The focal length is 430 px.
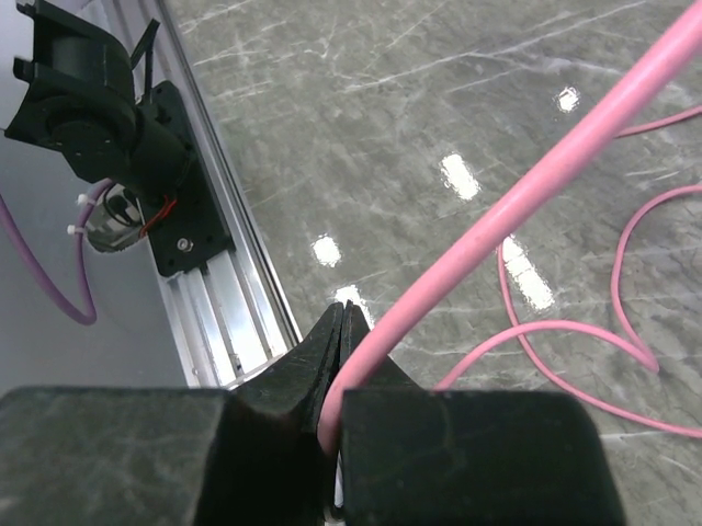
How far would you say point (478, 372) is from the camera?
0.278 m

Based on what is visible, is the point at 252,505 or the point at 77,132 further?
the point at 77,132

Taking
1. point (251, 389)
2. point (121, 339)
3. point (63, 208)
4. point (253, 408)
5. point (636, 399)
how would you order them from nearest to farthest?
point (253, 408)
point (251, 389)
point (636, 399)
point (121, 339)
point (63, 208)

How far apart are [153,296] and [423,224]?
0.783 feet

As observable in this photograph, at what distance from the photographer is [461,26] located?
0.351m

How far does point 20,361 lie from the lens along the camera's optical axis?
0.395 metres

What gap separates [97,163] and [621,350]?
373 millimetres

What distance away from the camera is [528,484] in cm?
3.0

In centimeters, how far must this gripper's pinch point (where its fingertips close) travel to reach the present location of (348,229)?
18.9

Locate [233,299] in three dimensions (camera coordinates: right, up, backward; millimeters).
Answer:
(-101, -31, -346)

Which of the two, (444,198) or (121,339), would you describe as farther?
(121,339)

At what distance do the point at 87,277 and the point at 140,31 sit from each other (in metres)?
0.283

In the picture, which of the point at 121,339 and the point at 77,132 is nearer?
the point at 77,132

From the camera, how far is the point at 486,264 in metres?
0.294

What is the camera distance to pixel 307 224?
346mm

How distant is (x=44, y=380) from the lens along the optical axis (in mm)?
381

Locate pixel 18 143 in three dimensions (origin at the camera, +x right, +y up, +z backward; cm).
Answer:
(-38.7, 13.4, -48.4)

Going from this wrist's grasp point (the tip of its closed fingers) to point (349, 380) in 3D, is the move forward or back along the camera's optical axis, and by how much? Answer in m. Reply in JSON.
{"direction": "back", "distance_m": 0.070}

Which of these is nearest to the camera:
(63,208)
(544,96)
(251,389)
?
(251,389)

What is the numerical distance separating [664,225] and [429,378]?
0.581 feet

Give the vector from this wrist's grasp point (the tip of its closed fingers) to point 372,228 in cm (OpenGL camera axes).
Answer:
(1.5, 4.3, -17.8)

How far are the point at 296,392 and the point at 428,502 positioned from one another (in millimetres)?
50

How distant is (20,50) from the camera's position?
0.247 metres

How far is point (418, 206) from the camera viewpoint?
321 mm

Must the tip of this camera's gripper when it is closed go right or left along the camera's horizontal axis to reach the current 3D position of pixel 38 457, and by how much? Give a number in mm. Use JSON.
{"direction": "left", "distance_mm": 18}

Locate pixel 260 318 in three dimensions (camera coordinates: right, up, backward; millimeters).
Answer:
(-76, -45, -335)

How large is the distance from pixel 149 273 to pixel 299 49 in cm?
24.5
